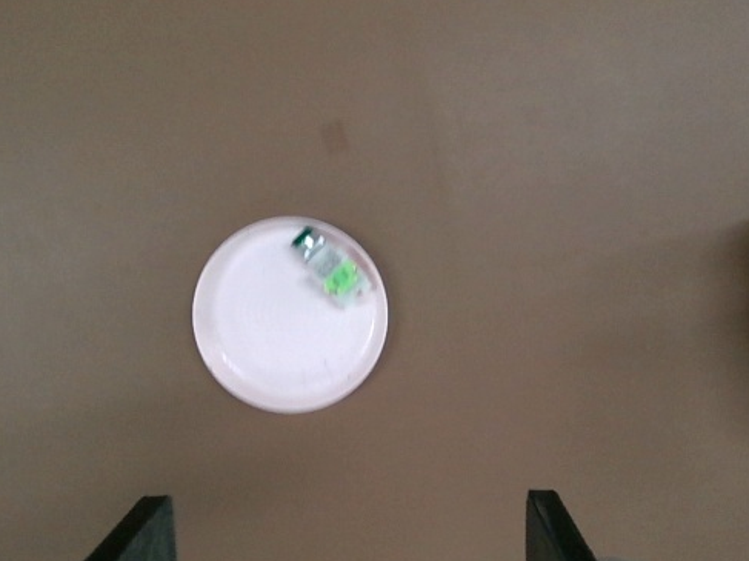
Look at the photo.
Prompt: How far to the left or right of where the gripper is pointing is the plate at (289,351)? Use m. Just the number. Positive means left.
Response: 0.091

Prompt: Along the gripper's pointing direction, how far is the fingertip plane from the plate? Use m. Just the number.
Response: 0.420

